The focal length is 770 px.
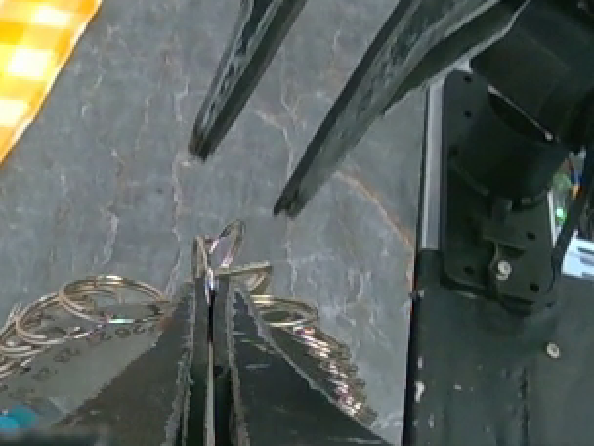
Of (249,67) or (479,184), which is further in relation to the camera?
(479,184)

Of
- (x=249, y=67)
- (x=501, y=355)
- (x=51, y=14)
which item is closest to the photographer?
(x=249, y=67)

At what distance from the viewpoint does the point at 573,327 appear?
46.4 centimetres

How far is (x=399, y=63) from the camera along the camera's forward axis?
0.14m

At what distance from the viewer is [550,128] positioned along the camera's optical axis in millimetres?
425

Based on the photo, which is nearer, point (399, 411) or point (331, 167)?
point (331, 167)

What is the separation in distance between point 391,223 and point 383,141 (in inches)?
2.82

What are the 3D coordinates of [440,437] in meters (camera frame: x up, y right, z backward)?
(-0.109, 0.073, -0.403)

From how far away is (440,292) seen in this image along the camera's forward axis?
46.1 centimetres

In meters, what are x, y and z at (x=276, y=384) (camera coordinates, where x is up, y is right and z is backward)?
(-0.020, -0.003, -0.097)

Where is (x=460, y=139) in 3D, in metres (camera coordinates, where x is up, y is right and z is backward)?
(0.055, 0.107, -0.520)

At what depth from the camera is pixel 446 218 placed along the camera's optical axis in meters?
0.49

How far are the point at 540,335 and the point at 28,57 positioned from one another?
36.6 centimetres

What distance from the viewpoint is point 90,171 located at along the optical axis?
45.8 cm

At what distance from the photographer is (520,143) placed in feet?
1.54

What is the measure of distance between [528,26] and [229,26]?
0.784ft

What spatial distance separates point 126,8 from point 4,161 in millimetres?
174

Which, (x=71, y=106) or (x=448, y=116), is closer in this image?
(x=71, y=106)

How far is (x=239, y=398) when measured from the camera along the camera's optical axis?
0.299 ft

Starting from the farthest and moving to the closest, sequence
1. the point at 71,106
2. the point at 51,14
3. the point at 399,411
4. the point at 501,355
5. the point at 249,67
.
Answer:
the point at 51,14 > the point at 71,106 > the point at 501,355 > the point at 399,411 > the point at 249,67

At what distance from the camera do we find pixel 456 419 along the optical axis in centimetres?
41.1

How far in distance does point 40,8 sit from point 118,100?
103mm

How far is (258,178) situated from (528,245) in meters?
0.17
